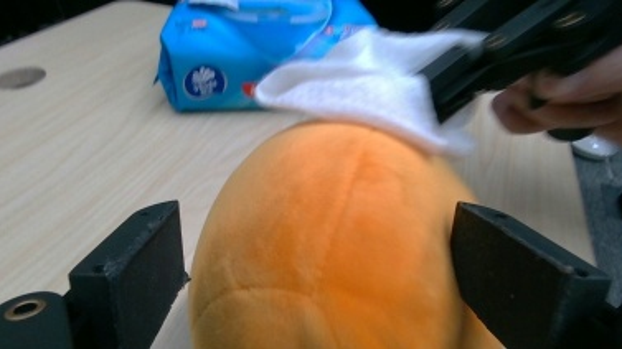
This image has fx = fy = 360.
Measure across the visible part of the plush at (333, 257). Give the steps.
Physical size ≈ 6.7 cm
Opposite edges: (195, 257), (449, 257)
Apparent size = 449 - 195 = 254 px
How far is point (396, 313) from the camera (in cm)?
9.9
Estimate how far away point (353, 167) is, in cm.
11.0
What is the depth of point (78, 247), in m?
0.219
